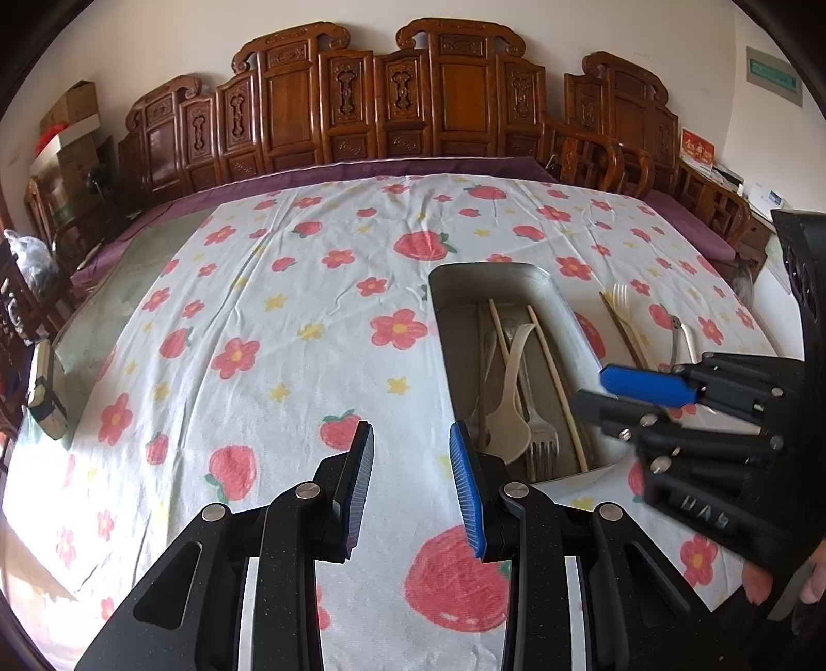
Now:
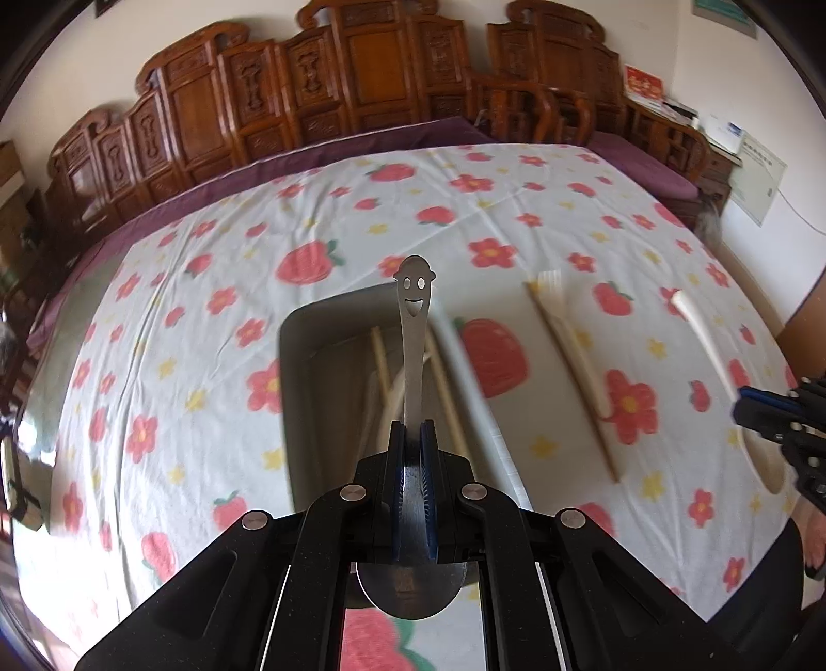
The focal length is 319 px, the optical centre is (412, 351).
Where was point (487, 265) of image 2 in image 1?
[571, 275]
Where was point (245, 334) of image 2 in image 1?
[366, 287]
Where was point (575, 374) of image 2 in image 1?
[638, 361]
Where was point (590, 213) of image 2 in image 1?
[647, 254]
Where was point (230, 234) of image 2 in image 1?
[339, 210]
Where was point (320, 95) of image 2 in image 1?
[408, 113]
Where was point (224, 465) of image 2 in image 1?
[342, 387]
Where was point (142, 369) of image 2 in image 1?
[241, 301]
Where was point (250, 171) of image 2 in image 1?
[335, 169]
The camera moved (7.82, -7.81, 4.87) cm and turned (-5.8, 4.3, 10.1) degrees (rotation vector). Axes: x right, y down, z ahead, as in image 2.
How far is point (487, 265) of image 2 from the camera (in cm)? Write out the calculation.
Same point in image 1: (571, 275)
Lens distortion: too large to triangulate
Estimated depth ≈ 32.4 cm
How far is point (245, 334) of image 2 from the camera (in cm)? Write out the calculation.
Same point in image 1: (366, 287)
Lens distortion: too large to triangulate
Estimated depth ≈ 29.4 cm
